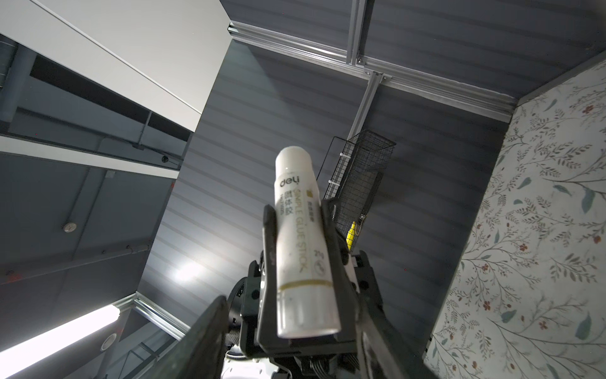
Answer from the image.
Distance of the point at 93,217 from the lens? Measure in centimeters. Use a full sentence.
Measured from the camera, the point at 93,217 is 232.5 centimeters away.
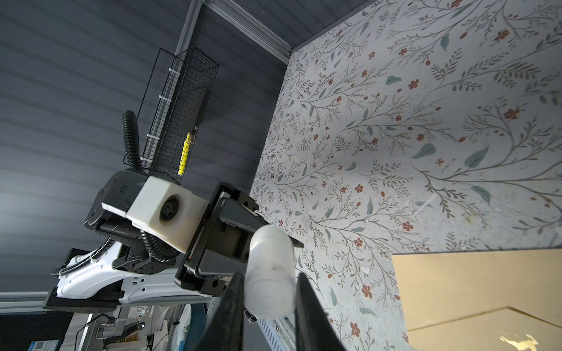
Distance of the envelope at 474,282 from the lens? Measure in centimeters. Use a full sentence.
Measured from the camera, the envelope at 474,282 is 23.3 centimeters away.
